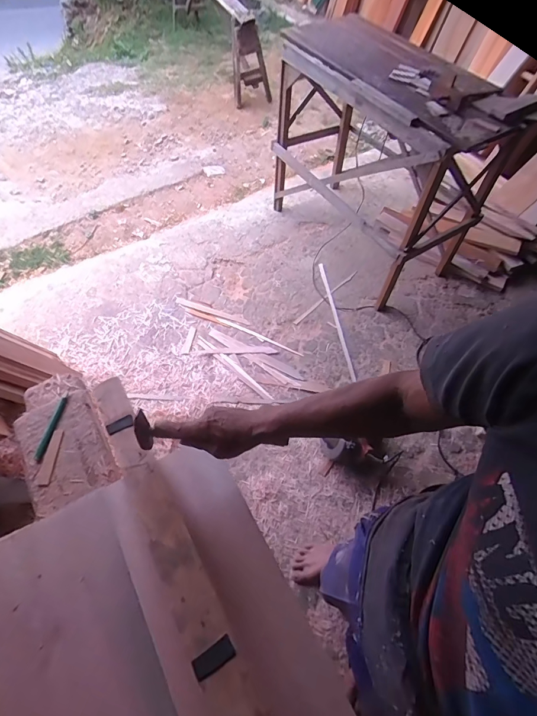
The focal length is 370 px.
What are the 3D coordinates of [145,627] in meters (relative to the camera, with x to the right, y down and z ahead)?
(-0.176, 0.386, 0.540)

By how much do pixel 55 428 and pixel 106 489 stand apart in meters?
0.193

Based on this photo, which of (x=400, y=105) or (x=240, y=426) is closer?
(x=240, y=426)

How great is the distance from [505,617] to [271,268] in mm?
1729

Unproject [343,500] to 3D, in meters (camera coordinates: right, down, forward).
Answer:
(0.267, 0.504, 1.313)

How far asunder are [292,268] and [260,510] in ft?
3.767

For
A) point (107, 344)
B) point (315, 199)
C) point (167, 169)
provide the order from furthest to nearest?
1. point (167, 169)
2. point (315, 199)
3. point (107, 344)

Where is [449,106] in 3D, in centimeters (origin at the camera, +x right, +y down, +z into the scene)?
(57.1, -79.5, 113.2)

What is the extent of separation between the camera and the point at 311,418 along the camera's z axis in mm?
507

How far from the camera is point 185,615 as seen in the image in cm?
46.9

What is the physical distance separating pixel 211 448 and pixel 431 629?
332 mm

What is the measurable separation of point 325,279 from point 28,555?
160.4 centimetres

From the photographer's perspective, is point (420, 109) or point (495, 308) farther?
point (495, 308)

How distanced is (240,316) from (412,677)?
1459 millimetres

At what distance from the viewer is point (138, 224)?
2.106m

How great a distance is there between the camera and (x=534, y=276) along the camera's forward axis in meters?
1.867

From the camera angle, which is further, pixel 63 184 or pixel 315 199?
pixel 63 184

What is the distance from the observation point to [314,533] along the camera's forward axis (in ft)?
4.129

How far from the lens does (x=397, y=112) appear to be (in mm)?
1171

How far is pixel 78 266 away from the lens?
6.120 ft

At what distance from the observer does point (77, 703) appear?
485 mm

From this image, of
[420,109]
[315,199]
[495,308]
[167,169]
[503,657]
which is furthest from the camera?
[167,169]

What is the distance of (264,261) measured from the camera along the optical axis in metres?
1.865
